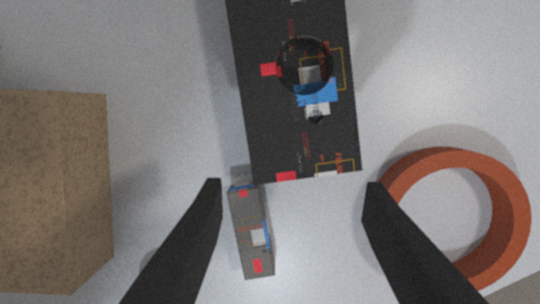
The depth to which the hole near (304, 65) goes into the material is 2.2 cm.
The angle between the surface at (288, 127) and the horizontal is 0 deg.
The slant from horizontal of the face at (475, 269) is 89 deg.
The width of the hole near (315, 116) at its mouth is 0.8 cm.
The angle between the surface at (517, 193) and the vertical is 90 deg.
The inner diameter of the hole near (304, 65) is 3.2 cm.
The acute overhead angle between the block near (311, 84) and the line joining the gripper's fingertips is 80 deg.
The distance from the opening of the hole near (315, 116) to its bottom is 0.5 cm.
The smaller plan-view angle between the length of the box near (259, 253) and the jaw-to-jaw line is 78 deg.
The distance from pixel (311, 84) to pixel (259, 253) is 11.4 cm.
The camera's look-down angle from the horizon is 82 deg.
